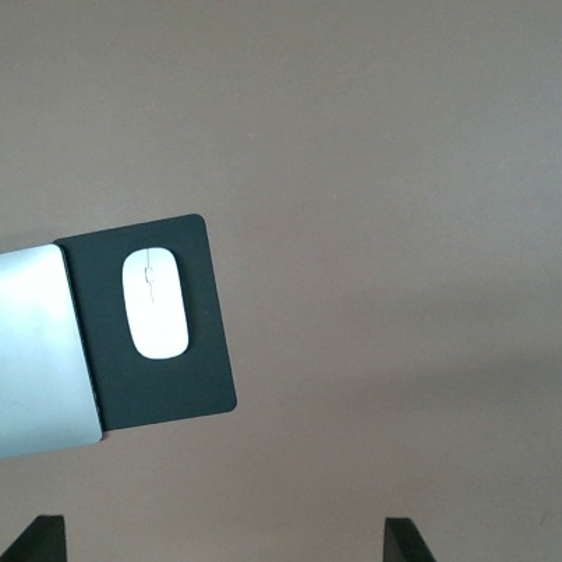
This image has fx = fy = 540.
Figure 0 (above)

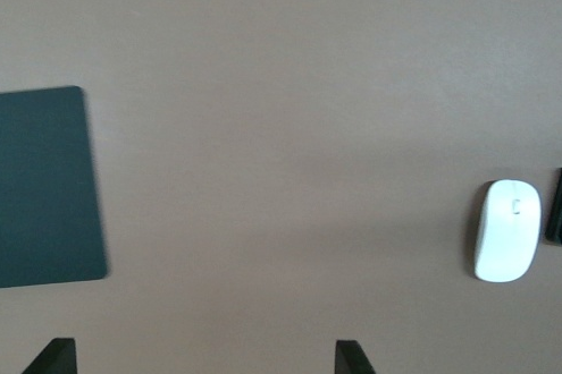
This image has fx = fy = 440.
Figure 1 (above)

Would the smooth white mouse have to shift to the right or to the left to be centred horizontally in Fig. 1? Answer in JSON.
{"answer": "left"}

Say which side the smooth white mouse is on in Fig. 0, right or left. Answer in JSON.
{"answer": "left"}

